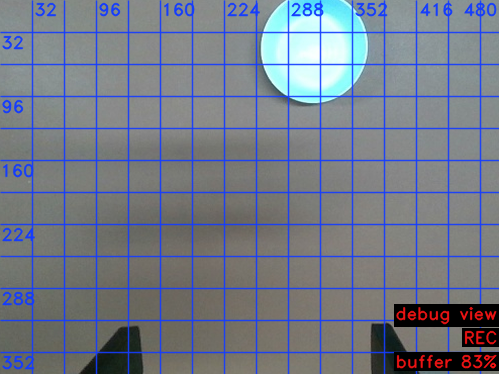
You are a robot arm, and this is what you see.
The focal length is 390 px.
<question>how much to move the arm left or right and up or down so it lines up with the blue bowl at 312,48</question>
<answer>5.1cm to the right, 19.6cm up</answer>
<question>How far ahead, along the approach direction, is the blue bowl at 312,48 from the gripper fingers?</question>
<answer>34.0cm</answer>
